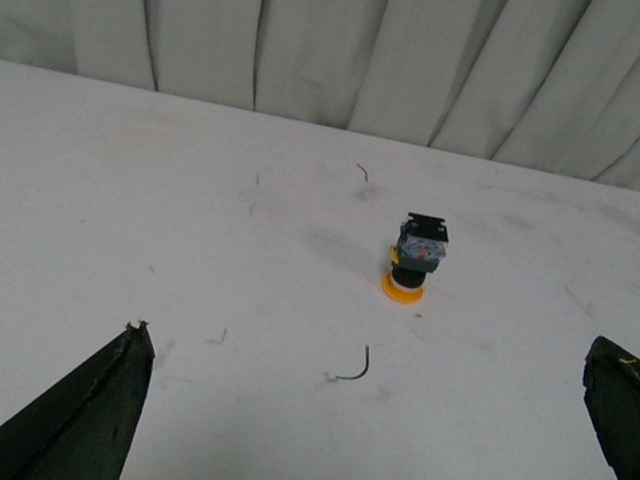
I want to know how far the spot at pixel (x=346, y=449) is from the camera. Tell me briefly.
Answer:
Roughly 14.2 inches from the viewpoint.
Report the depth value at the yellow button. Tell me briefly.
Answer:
Close to 17.4 inches.
